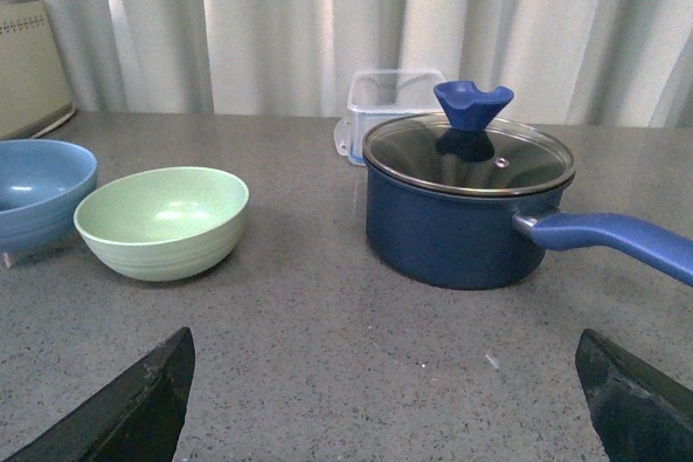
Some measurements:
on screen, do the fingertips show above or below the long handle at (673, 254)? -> below
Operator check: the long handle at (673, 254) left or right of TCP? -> right
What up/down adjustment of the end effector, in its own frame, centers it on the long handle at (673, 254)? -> down: 6.2 cm
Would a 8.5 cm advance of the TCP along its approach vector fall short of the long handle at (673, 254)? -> yep
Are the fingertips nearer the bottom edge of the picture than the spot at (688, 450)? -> nope
